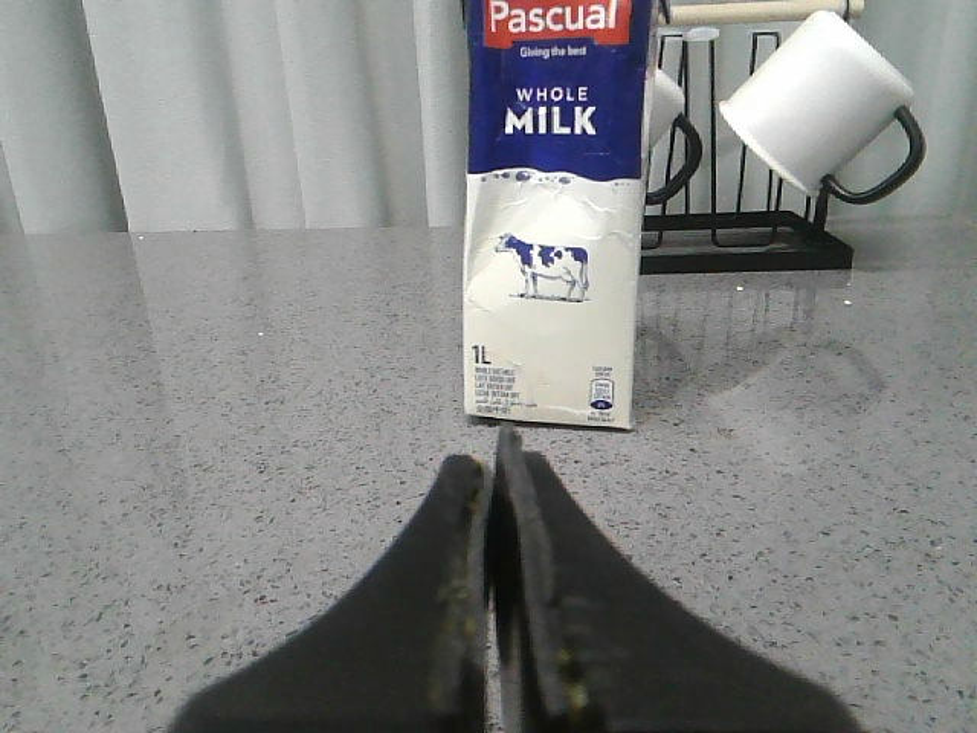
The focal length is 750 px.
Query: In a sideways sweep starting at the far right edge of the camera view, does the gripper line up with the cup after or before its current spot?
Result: Before
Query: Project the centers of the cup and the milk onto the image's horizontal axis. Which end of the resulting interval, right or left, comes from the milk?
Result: Left
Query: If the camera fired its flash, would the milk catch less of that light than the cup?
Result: No
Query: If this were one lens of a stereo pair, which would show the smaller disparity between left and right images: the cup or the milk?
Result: The cup
